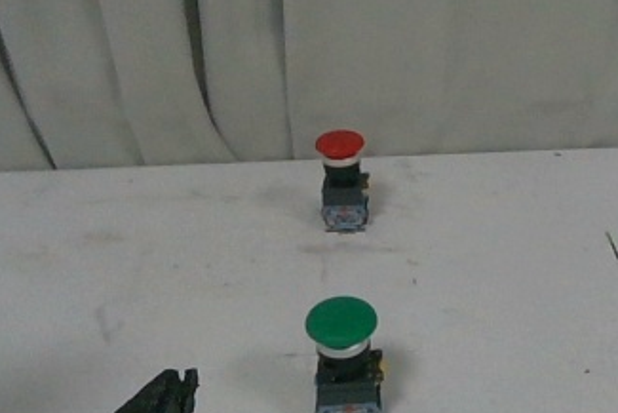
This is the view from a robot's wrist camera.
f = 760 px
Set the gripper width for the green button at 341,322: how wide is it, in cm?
Maybe 3.6 cm.
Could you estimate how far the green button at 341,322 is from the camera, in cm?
It's 40.1 cm away.
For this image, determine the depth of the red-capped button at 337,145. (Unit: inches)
23.0 in or so.
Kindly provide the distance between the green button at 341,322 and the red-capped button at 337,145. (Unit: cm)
Approximately 21.3 cm.
